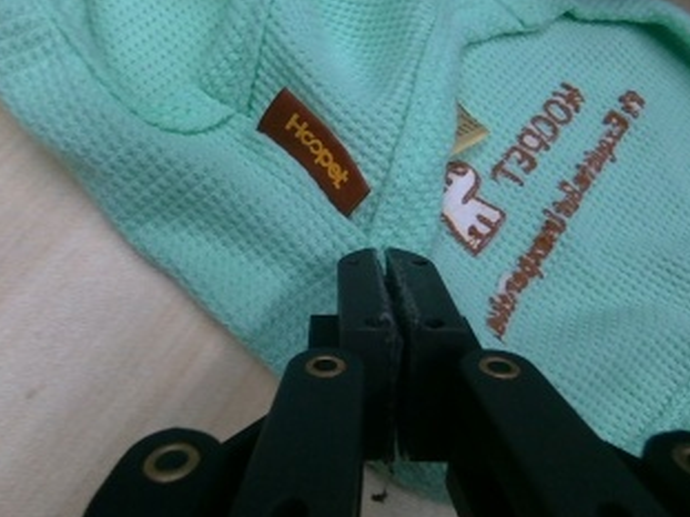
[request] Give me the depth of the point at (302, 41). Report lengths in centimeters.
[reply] Roughly 11.5 cm.
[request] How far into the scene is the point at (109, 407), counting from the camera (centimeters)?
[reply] Roughly 10.1 cm.
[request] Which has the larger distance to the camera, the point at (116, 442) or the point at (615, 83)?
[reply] The point at (615, 83).
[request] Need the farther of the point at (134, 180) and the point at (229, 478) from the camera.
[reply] The point at (134, 180).
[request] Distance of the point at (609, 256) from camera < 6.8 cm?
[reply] Nope.
